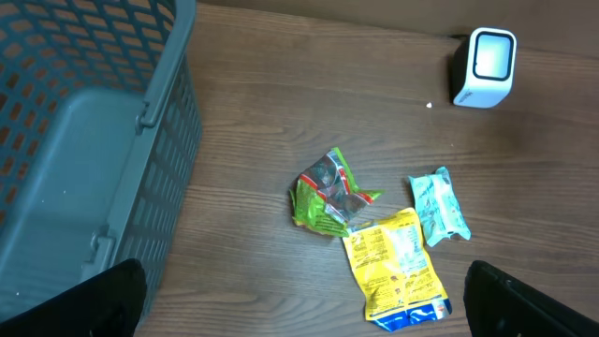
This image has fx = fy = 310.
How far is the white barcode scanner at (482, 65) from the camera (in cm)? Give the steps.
True size ≈ 13.9 cm
Edge pixels: (478, 107), (487, 28)
Size in pixels = √((487 − 478)² + (107 − 28)²) = 80 px
Distance from the camera = focal length × true size / size in pixels = 310 × 13.9 / 80 = 53.9 cm
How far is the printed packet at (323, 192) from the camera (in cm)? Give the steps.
True size ≈ 10.5 cm
Edge pixels: (302, 172), (350, 218)
Size in pixels = √((350 − 302)² + (218 − 172)²) = 66 px
Distance from the camera = focal length × true size / size in pixels = 310 × 10.5 / 66 = 49.3 cm
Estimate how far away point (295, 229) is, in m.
0.503
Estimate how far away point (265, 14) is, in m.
0.620
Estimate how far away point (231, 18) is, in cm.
61.0
